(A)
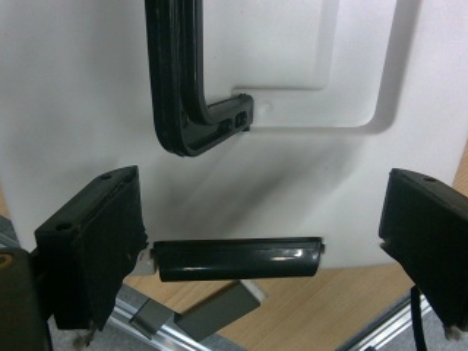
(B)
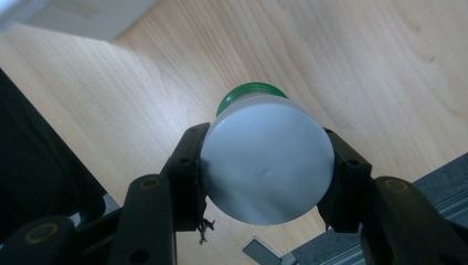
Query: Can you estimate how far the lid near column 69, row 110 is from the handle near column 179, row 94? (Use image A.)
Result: That's roughly 5.8 centimeters.
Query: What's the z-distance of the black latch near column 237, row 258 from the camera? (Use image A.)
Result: The depth is 12.8 centimeters.
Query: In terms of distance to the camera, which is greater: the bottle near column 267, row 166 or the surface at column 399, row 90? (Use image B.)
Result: It's the surface at column 399, row 90.
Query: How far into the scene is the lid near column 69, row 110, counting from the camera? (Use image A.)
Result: Around 10.4 centimeters.
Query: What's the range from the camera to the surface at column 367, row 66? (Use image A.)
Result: The surface at column 367, row 66 sits about 11.0 centimeters away.
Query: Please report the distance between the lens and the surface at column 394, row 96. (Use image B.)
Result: About 23.7 centimeters.
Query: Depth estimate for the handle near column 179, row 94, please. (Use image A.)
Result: The camera is 6.6 centimeters from the handle near column 179, row 94.
